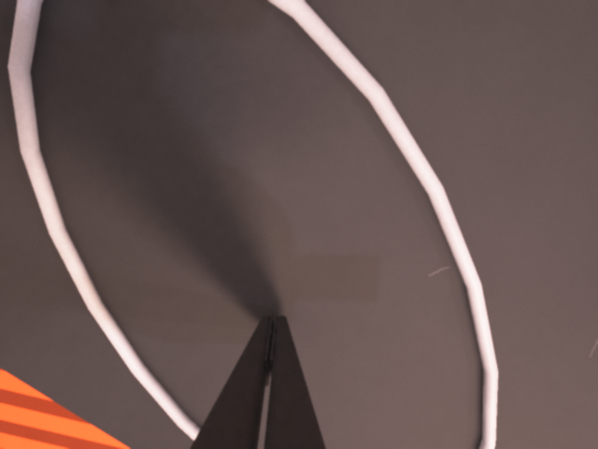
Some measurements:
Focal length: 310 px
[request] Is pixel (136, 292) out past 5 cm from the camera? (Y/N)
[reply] Y
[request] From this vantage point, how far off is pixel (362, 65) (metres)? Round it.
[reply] Roughly 0.09 m.
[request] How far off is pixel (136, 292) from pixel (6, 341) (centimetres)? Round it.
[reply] That's roughly 7 cm.
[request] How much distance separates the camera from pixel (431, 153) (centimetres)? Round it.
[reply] Depth: 10 cm.
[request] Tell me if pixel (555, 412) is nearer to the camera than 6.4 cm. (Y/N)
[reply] N
